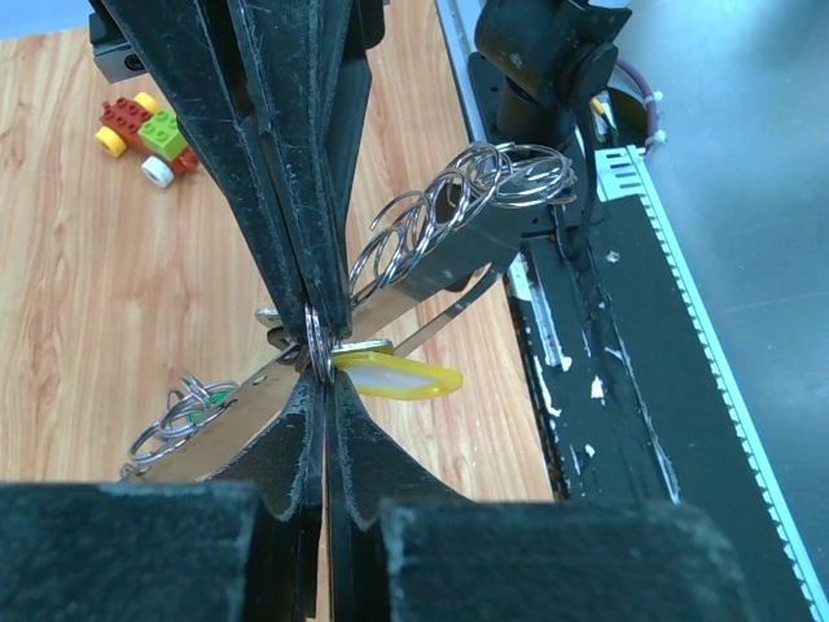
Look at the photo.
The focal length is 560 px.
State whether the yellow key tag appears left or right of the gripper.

right

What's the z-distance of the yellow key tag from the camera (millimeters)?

145 mm

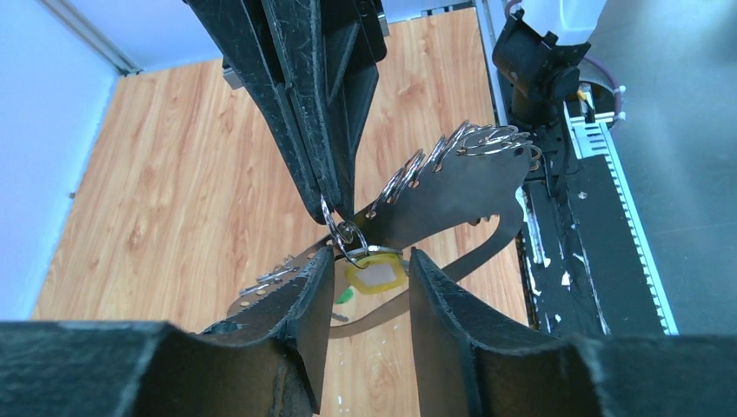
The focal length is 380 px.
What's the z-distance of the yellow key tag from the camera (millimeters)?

148 mm

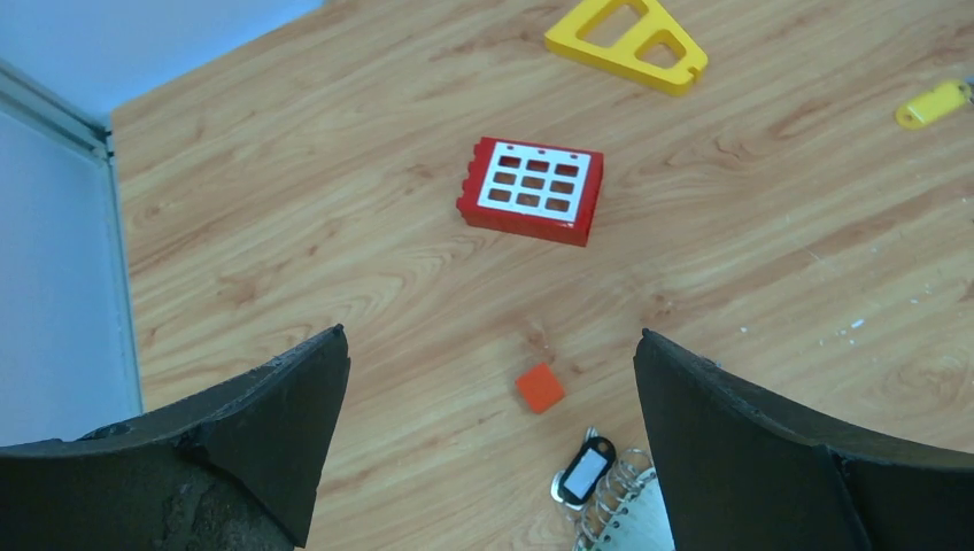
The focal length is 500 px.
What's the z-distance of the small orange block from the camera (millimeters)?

327 mm

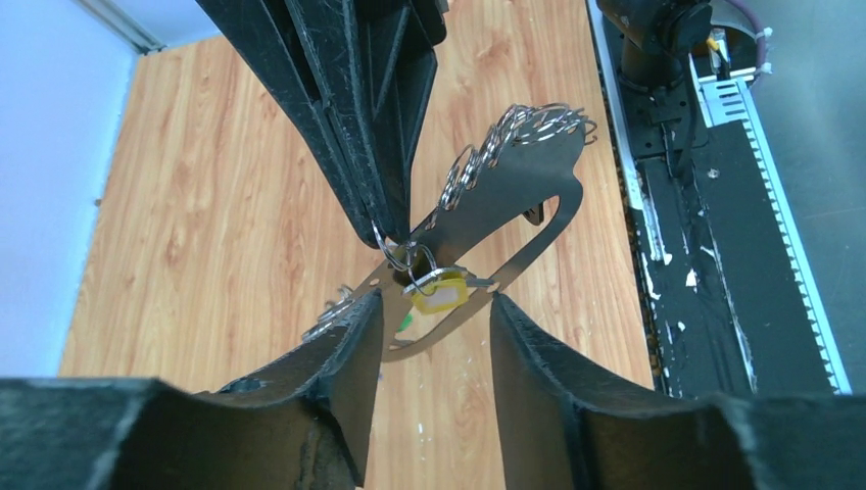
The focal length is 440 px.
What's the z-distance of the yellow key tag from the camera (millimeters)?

160 mm

